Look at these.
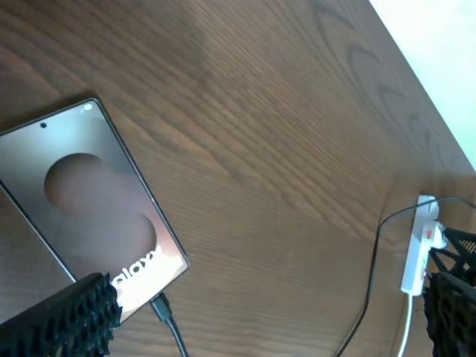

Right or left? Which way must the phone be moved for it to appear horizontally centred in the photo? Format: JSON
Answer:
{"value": "right"}
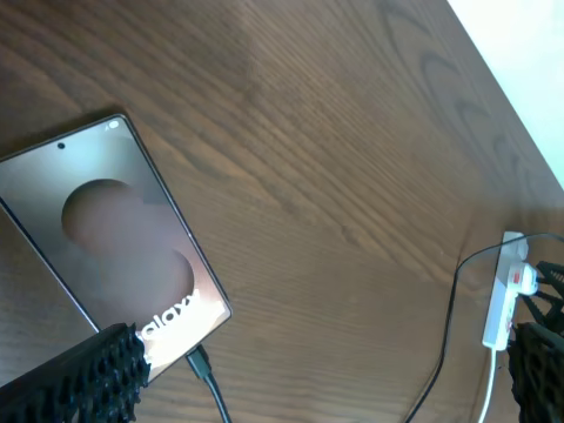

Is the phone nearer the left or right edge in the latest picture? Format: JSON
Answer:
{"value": "left"}
